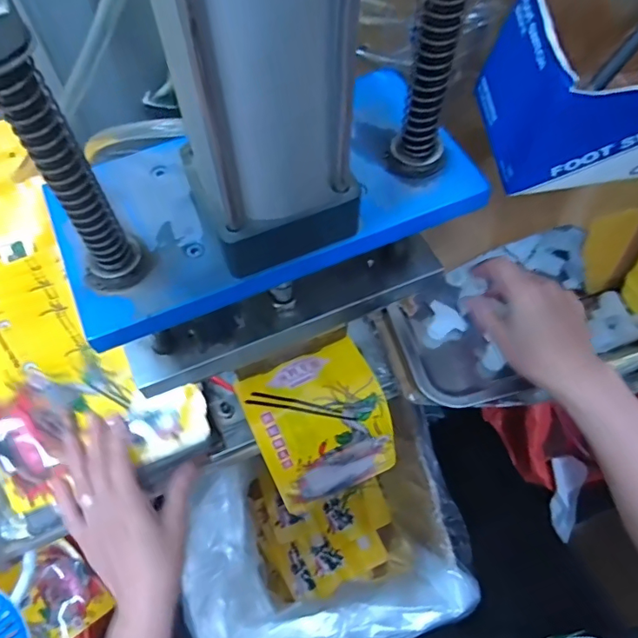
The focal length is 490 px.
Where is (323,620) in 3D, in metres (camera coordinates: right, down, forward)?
(0.005, 0.303, 0.445)

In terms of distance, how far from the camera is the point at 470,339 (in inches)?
20.29

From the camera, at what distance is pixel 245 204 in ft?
0.76

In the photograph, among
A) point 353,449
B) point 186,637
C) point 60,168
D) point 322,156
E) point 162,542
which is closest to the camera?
point 60,168

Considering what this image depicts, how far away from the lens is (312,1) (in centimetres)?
18.3

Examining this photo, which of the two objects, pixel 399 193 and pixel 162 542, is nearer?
pixel 399 193

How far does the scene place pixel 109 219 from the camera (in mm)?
241

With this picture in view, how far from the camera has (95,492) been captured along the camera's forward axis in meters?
0.38

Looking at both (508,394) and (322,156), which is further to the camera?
(508,394)

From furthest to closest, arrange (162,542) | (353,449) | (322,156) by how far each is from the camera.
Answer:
(353,449) → (162,542) → (322,156)

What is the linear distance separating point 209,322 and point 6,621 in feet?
1.00

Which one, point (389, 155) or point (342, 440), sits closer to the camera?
point (389, 155)

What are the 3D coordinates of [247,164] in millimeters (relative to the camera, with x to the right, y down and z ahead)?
(-32, -64, 220)

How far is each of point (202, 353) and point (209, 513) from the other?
288 mm

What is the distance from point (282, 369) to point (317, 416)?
51mm

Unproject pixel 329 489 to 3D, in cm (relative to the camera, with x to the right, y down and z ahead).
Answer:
(1.0, 16.8, 45.3)

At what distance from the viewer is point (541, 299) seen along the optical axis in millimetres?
416

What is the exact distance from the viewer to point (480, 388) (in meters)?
0.48

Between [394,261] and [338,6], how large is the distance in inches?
7.95

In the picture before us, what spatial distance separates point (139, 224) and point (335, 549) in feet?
1.88

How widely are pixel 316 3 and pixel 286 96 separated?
0.105ft

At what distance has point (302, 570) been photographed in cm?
67.0

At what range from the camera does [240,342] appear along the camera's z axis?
1.107 ft
